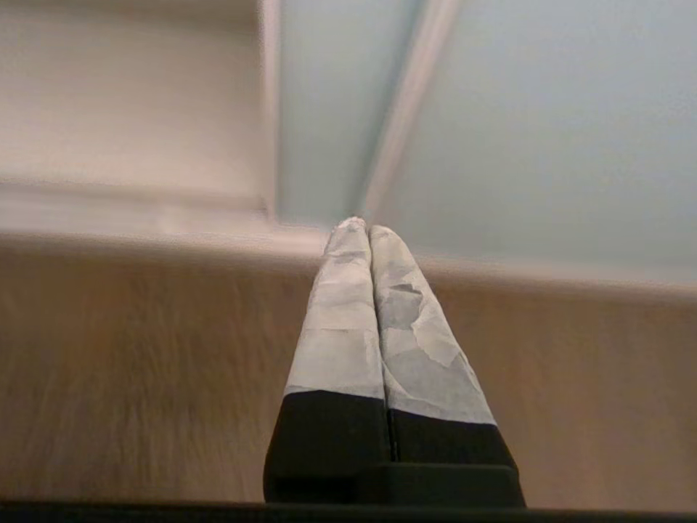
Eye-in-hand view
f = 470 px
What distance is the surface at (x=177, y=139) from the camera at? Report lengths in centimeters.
91.5 cm.
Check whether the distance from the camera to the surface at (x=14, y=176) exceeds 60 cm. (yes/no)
Yes.
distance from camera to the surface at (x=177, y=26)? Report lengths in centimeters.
102.8 cm.
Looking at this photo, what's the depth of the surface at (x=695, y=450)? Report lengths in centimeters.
92.5 cm.
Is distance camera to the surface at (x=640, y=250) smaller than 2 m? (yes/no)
Yes.
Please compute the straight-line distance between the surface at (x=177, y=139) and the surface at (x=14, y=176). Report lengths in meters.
0.303 m.
